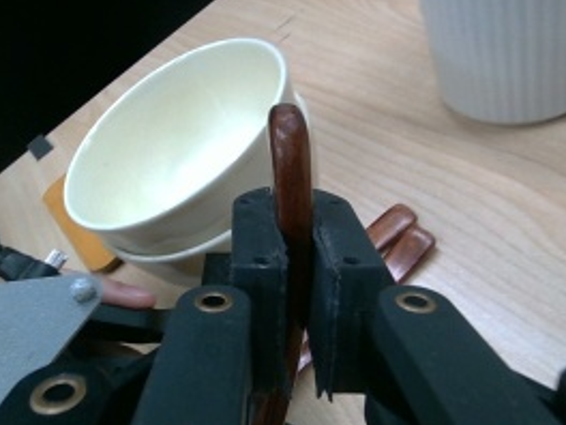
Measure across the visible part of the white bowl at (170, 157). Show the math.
Real size ≈ 10.8 cm
Edge pixels: (102, 235), (282, 55)
Size in the image = √((282 - 102)² + (235 - 55)²) = 255 px
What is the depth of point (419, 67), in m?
0.303
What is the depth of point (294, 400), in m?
0.198
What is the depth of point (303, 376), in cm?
20.3
